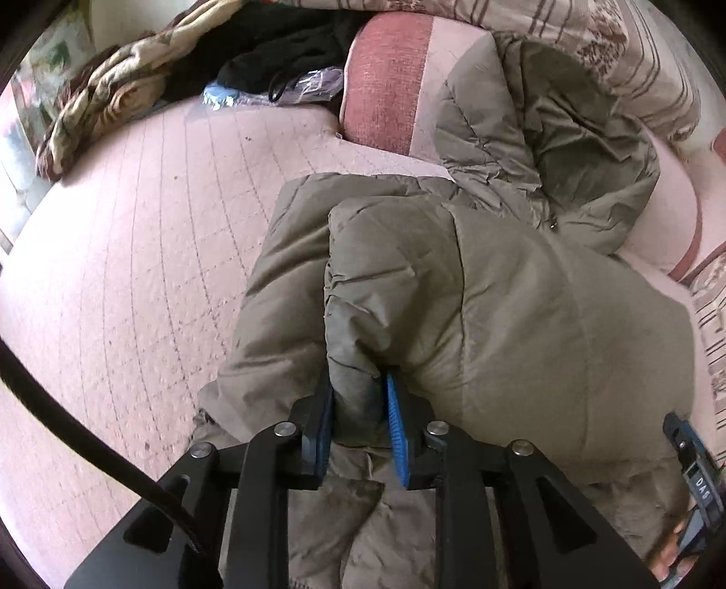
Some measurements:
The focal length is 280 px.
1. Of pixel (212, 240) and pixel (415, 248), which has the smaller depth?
Pixel (415, 248) is nearer.
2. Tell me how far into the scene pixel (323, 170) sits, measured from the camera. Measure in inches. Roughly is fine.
It's 10 inches away.
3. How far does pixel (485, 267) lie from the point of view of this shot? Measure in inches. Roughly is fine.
Estimated at 5 inches.
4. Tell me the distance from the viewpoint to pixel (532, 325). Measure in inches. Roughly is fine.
Depth: 4 inches.
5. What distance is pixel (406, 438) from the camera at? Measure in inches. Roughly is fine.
That's 3 inches.
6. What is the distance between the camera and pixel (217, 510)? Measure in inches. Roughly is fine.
It's about 2 inches away.
